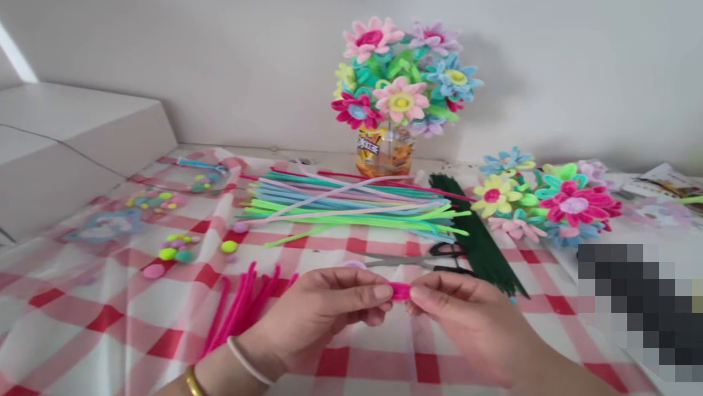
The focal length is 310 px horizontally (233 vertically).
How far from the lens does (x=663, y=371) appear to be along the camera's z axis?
0.32m

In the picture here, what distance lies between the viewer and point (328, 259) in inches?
16.70

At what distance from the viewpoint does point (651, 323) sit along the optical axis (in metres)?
0.35

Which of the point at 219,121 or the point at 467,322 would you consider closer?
the point at 467,322

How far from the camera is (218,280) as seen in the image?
390mm

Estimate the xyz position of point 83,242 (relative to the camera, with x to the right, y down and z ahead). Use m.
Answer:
(-0.336, 0.071, 0.424)

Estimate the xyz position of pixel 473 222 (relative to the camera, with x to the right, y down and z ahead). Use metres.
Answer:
(0.191, 0.049, 0.489)

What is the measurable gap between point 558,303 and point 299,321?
315 millimetres

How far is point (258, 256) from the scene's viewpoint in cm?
42.4

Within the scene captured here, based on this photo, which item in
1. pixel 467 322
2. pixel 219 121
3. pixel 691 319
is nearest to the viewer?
pixel 467 322

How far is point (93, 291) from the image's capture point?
0.37 m

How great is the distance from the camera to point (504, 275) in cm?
41.0

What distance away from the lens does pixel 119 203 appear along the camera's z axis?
50.1 cm

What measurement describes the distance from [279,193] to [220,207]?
0.287ft

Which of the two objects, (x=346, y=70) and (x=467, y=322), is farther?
(x=346, y=70)

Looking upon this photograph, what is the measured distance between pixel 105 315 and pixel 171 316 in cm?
6.5

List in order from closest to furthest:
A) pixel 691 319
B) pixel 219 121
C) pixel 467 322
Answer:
1. pixel 467 322
2. pixel 691 319
3. pixel 219 121

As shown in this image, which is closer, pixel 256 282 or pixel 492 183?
pixel 256 282

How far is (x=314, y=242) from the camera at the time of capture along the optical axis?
45.1cm

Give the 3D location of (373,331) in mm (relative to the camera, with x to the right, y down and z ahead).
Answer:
(23, 174, 336)

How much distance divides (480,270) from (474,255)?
31 mm

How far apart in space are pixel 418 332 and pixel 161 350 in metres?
0.24

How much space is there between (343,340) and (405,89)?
38.0 cm
